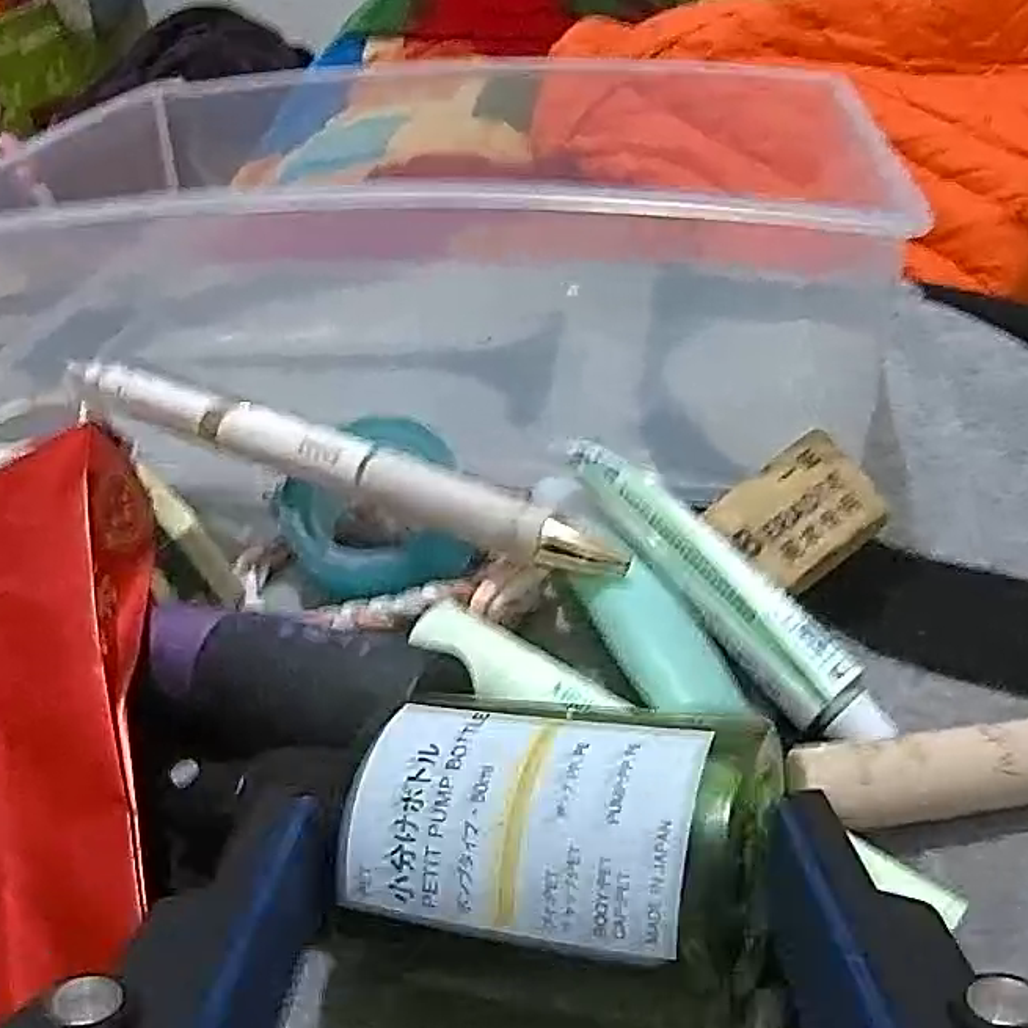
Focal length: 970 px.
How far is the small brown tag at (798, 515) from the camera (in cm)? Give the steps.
True span: about 2.5 cm
Edges: (763, 468), (837, 566)
Apparent span = sqrt((837 - 763)^2 + (566 - 468)^2) = 123 px
Distance = focal length * true span / apparent span = 970 * 2.5 / 123 = 19.7 cm
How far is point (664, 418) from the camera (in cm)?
20.7
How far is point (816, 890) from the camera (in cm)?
9.4
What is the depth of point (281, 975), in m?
0.094
